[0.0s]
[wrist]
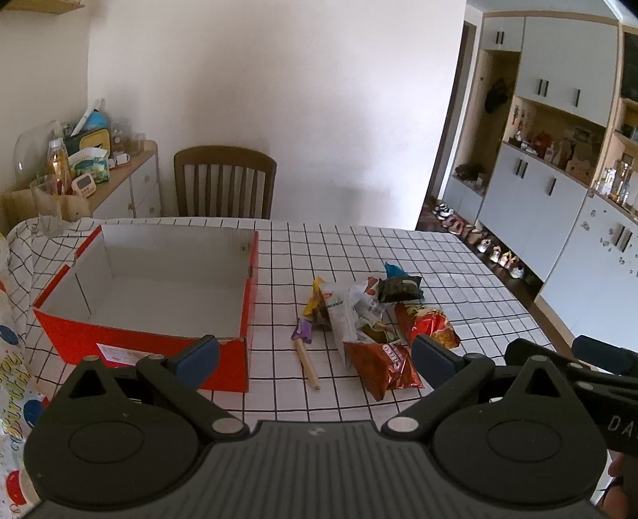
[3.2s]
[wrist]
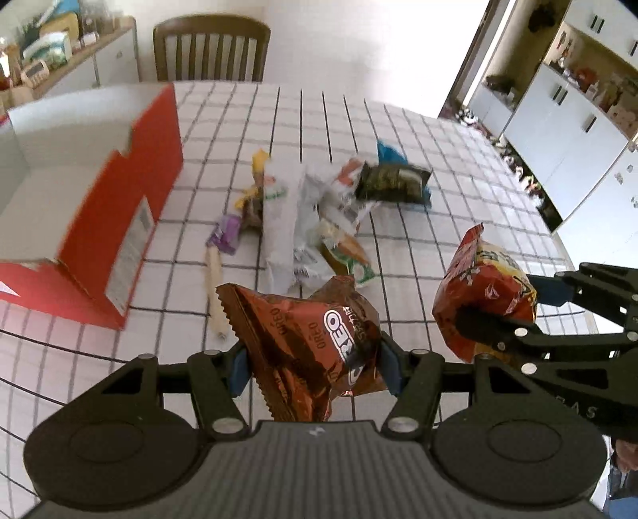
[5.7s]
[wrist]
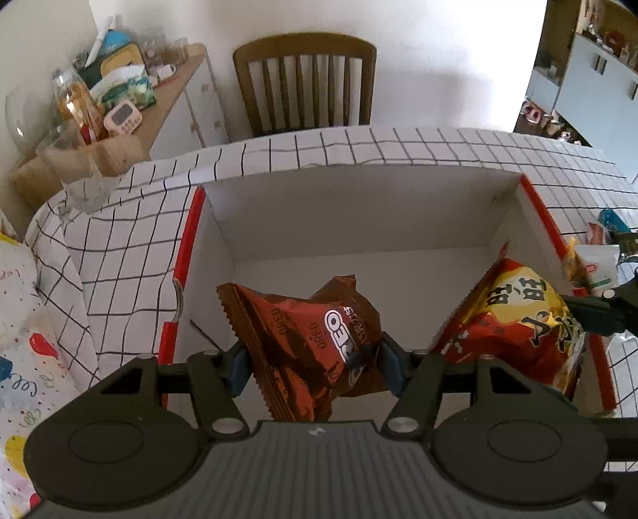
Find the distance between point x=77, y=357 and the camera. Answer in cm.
23.3 cm
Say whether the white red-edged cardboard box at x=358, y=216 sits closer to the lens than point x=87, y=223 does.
yes
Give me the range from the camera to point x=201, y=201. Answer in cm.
20.4 cm
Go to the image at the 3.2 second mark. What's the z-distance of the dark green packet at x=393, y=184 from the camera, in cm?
25.7 cm
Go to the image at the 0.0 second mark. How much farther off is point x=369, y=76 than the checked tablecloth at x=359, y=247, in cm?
38.3 cm
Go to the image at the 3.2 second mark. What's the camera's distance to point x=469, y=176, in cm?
39.7 cm
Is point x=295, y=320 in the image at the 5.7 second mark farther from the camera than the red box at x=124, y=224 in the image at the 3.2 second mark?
no
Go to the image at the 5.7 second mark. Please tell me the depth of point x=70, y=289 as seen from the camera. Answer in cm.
27.2 cm
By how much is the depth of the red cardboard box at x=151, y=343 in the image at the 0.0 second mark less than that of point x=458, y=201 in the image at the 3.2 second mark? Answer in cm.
10.8 cm
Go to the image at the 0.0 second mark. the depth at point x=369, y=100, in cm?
107.0 cm
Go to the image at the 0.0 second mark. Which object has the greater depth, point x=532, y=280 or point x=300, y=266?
point x=532, y=280
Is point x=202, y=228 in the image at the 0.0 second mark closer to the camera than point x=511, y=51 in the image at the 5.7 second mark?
yes
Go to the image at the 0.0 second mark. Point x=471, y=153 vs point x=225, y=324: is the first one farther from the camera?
yes
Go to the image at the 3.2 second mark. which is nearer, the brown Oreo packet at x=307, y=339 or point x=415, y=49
the brown Oreo packet at x=307, y=339
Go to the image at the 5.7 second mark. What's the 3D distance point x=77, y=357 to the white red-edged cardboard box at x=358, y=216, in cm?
32.2 cm
